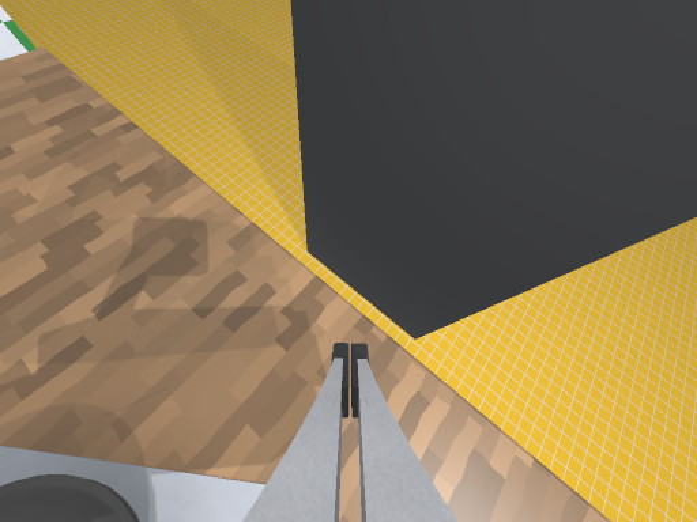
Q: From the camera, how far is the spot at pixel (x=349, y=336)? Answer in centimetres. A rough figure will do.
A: 17 centimetres
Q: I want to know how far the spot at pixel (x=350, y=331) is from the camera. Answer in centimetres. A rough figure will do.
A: 17 centimetres
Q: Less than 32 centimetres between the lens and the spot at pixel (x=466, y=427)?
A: yep
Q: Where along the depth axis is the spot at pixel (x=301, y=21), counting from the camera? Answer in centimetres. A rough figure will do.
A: 43 centimetres
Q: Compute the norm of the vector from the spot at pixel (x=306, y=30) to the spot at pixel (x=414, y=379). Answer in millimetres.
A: 547 millimetres
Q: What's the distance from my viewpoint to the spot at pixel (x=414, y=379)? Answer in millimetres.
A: 159 millimetres
